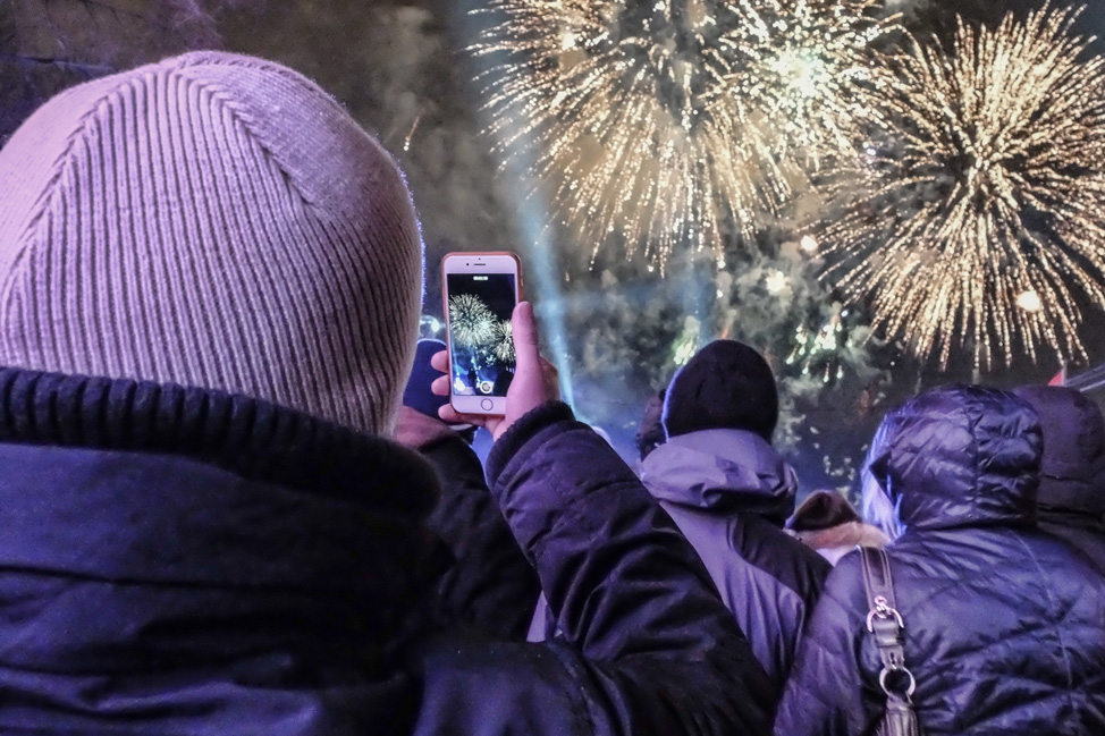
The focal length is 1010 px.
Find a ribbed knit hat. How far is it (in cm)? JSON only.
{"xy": [723, 392], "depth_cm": 206.8}
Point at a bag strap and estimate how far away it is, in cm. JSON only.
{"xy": [886, 628], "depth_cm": 150.7}
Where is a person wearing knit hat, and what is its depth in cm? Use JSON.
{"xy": [736, 497], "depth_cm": 184.9}
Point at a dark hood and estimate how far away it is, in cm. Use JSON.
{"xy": [961, 458], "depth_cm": 159.4}
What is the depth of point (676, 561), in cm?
106.1
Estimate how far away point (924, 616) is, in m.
1.52
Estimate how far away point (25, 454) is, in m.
0.81
